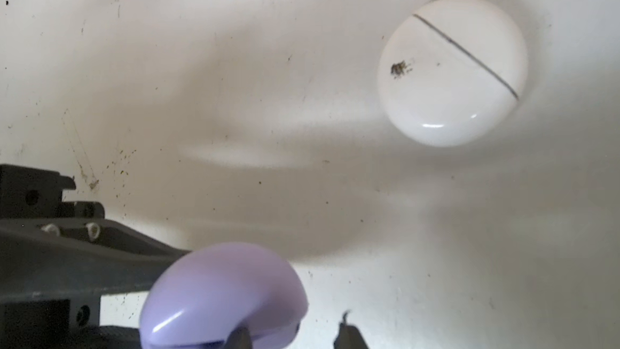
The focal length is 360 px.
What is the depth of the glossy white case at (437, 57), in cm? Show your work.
Actual size ~ 4.7 cm
Edge pixels: (401, 24), (504, 119)
Apparent size = sqrt((504 - 401)**2 + (119 - 24)**2) = 140 px
Depth = focal length * actual size / apparent size = 360 * 4.7 / 140 = 12.1 cm
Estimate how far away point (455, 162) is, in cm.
13.5
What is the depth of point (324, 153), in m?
0.166
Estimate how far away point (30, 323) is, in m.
0.129
